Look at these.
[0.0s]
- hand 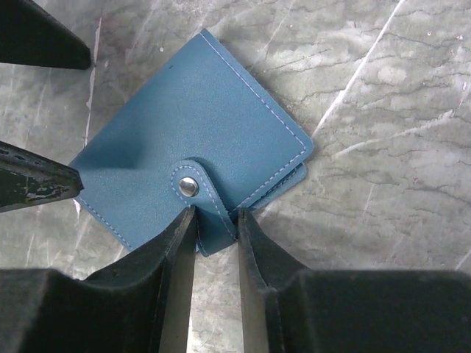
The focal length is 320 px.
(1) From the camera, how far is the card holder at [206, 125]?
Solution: ~14.1 cm
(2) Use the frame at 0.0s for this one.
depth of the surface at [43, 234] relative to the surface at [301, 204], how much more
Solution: ~5.9 cm
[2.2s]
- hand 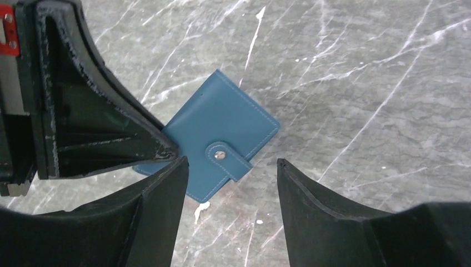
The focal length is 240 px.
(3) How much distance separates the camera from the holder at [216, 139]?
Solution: ~19.4 cm
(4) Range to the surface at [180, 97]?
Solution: ~36.9 cm
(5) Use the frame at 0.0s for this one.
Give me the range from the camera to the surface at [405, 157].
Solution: ~13.0 cm
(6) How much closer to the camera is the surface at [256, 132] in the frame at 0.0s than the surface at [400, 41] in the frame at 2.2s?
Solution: 17.7 cm
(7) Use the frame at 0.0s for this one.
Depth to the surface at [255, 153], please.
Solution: ~13.8 cm
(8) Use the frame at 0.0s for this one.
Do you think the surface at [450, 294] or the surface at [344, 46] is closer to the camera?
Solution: The surface at [450, 294]
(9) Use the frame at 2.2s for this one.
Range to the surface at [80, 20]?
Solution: ~13.3 cm
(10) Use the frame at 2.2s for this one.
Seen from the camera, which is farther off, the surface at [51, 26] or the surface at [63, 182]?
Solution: The surface at [63, 182]
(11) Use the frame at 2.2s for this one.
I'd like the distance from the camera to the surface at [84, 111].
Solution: ~14.2 cm
